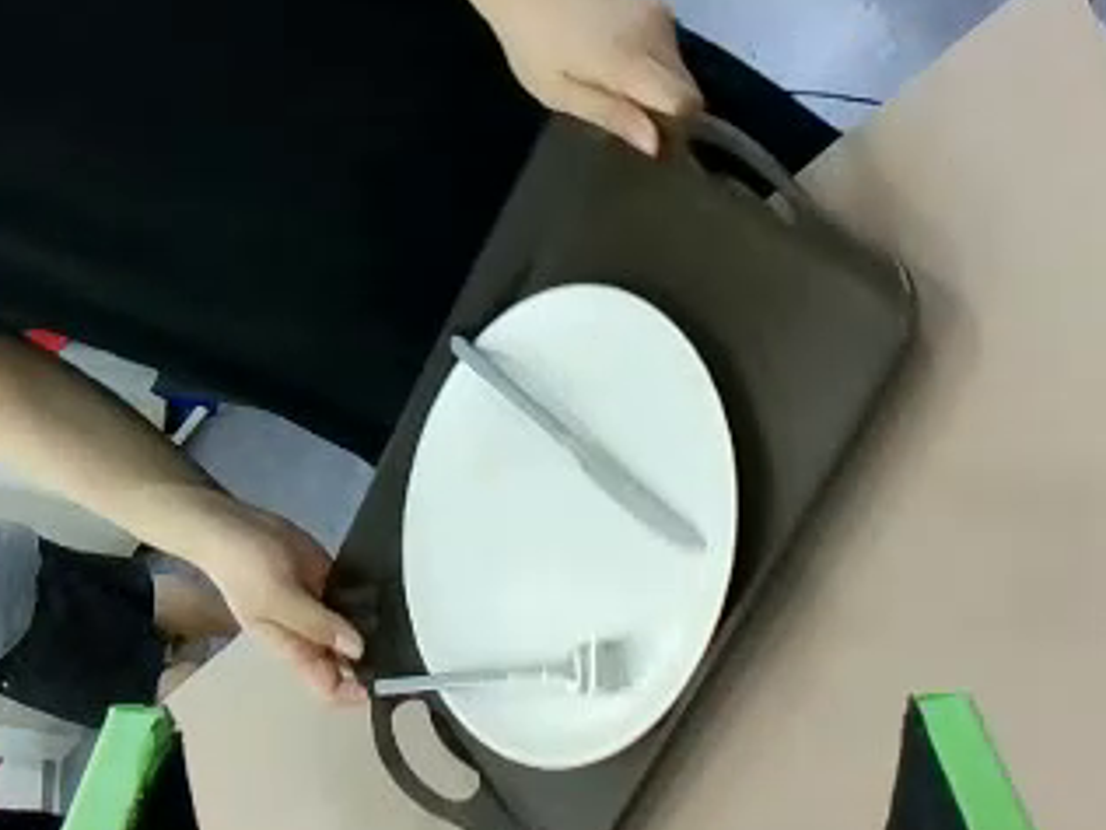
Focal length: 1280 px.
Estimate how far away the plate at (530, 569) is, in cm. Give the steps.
Physical span: about 25.0 cm
Opposite edges: (570, 288), (570, 765)
Apparent span = 765 - 288 = 477 px
Depth = focal length * physical span / apparent span = 1280 * 25.0 / 477 = 67.1 cm
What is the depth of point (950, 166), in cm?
57.0
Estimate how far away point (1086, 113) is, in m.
0.507
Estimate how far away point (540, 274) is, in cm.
72.1
